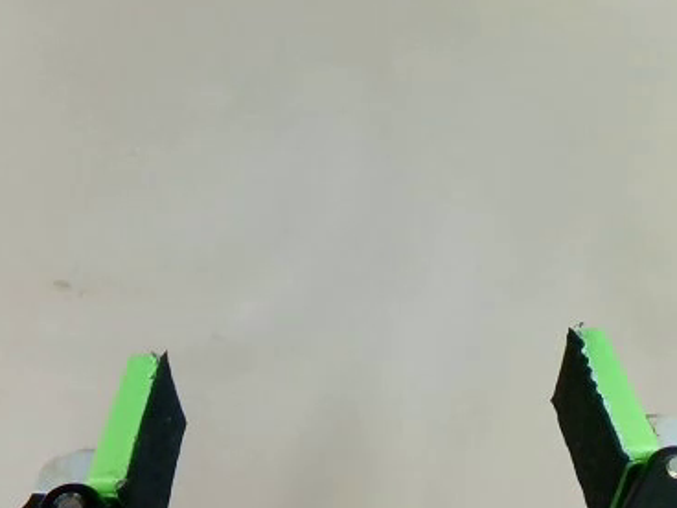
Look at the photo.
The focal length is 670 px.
the spot at (142, 240) z-depth = 37 centimetres
camera range to the spot at (357, 398) = 38 centimetres
true distance the spot at (357, 398) to the spot at (122, 208) = 17 centimetres
dist the spot at (595, 315) to the spot at (258, 111) = 25 centimetres
camera depth of the spot at (258, 111) = 40 centimetres
